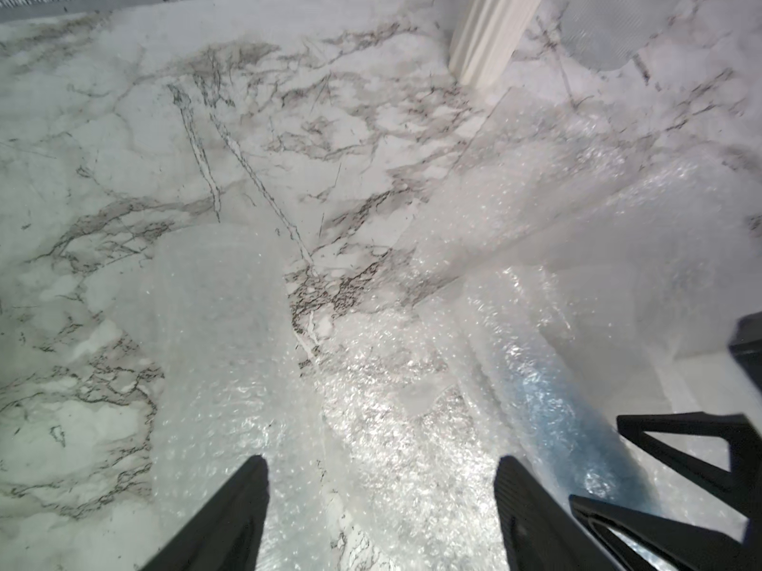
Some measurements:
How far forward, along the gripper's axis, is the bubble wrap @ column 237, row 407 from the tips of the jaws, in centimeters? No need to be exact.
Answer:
7
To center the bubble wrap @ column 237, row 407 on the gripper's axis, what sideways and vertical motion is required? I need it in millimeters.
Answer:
78 left and 47 down
